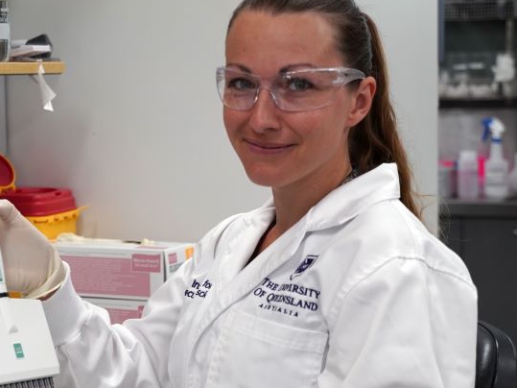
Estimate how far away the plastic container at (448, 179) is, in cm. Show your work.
Opposite edges: (447, 160), (447, 199)
Real size ≈ 16.6 cm
Apparent size = 199 − 160 = 39 px
Focal length ≈ 920 px
Distance = focal length × real size ÷ apparent size = 920 × 16.6 ÷ 39 = 391.6 cm
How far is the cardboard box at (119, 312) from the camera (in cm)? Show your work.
Opposite edges: (86, 300), (146, 303)
Real size ≈ 12.3 cm
Apparent size = √((146 − 86)² + (303 − 300)²) = 60 px
Distance = focal length × real size ÷ apparent size = 920 × 12.3 ÷ 60 = 188.6 cm
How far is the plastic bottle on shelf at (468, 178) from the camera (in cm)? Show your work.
Opposite edges: (467, 149), (468, 200)
Real size ≈ 20.9 cm
Apparent size = √((468 − 467)² + (200 − 149)²) = 51 px
Distance = focal length × real size ÷ apparent size = 920 × 20.9 ÷ 51 = 377.0 cm
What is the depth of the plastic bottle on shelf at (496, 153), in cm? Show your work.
Opposite edges: (496, 118), (495, 200)
Real size ≈ 33.3 cm
Apparent size = √((496 − 495)² + (200 − 118)²) = 82 px
Distance = focal length × real size ÷ apparent size = 920 × 33.3 ÷ 82 = 373.6 cm
